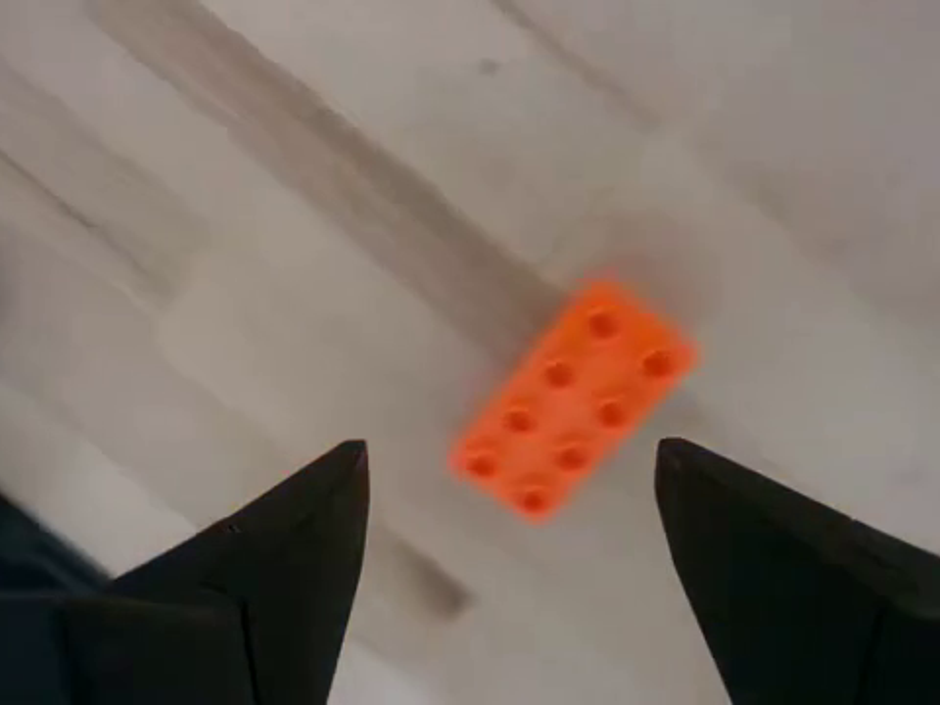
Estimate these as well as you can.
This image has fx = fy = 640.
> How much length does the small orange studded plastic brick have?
about 6.4 centimetres
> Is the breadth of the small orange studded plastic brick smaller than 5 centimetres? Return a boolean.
true
